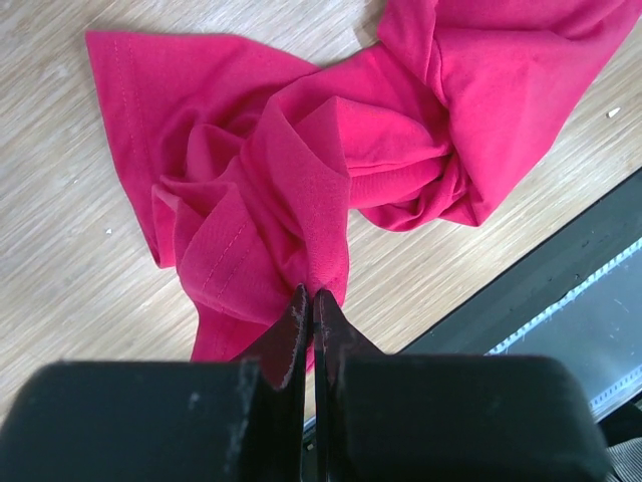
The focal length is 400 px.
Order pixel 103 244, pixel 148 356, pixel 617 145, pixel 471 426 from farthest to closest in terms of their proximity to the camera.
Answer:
pixel 617 145, pixel 148 356, pixel 103 244, pixel 471 426

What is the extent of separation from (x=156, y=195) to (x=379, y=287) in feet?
0.712

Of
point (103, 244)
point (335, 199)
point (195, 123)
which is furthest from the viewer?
point (103, 244)

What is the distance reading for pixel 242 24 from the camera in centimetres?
22.2

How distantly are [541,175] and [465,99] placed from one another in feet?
0.566

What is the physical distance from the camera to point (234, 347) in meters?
0.161

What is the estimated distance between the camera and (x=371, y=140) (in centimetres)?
25.3

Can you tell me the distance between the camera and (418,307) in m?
0.406

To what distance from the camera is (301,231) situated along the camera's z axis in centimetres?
16.1

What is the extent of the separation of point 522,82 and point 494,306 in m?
0.271

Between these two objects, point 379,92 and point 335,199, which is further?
point 379,92

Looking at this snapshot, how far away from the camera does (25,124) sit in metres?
0.210

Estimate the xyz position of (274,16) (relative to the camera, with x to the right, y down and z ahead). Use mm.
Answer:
(-28, -131, 226)

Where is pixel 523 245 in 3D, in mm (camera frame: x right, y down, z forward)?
(213, 2, 414)

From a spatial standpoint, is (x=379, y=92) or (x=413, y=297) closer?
(x=379, y=92)

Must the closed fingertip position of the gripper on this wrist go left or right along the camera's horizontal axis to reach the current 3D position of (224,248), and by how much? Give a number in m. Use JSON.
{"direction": "left", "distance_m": 0.038}

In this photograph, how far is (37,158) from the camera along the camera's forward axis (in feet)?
0.723

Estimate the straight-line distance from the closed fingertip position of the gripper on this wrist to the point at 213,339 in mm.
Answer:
50

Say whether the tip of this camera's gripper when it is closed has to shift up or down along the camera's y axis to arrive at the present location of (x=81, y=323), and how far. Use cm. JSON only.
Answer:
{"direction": "down", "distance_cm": 4.0}

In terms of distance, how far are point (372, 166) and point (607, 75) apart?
0.811 ft

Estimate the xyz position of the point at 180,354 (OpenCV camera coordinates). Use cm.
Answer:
(-11.9, 9.3, 32.8)

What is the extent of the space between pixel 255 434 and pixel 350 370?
12 millimetres

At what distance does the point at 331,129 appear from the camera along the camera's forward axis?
0.644 ft

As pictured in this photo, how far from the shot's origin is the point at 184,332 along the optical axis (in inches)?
12.50

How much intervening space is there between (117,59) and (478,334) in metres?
0.441

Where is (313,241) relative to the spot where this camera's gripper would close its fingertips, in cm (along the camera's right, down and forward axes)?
(0.0, -1.9, 0.2)

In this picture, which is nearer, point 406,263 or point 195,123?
point 195,123
